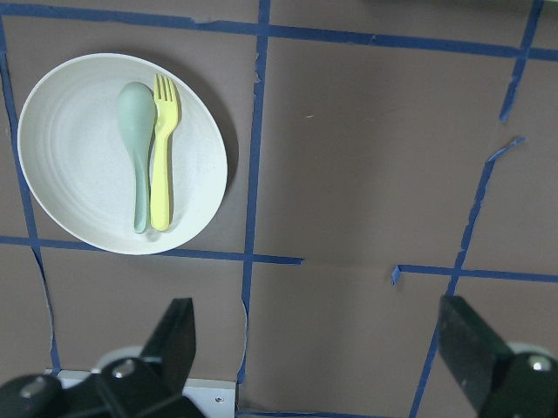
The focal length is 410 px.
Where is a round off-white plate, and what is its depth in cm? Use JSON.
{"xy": [74, 160], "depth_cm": 41.0}
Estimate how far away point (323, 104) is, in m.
0.39
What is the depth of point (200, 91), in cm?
38.9
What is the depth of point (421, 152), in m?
0.41
